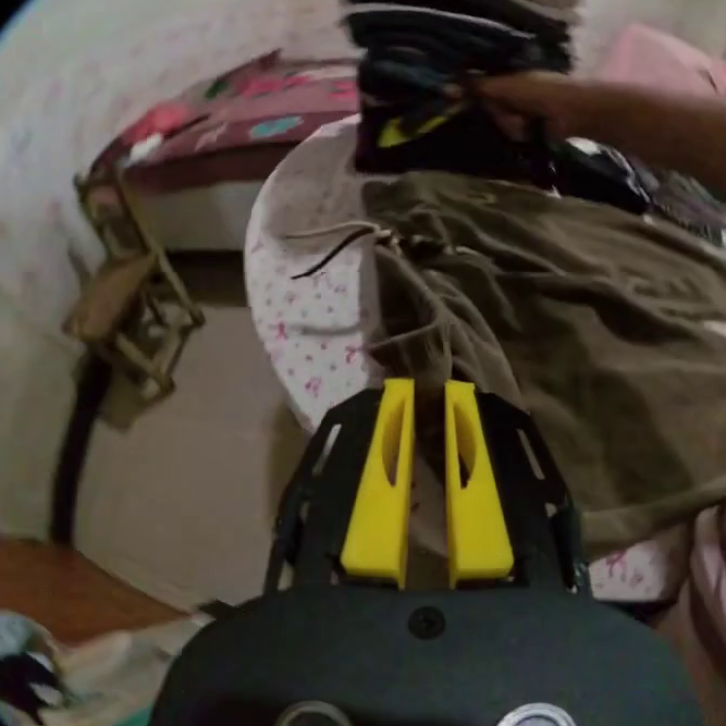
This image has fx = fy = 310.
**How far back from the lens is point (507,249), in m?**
0.411 metres

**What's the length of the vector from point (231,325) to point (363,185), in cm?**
138.0 centimetres

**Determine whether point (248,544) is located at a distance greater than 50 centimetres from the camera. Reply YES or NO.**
YES

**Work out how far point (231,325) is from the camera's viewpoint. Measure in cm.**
170.8 centimetres

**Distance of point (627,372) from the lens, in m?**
0.299 metres

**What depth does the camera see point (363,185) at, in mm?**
557 millimetres

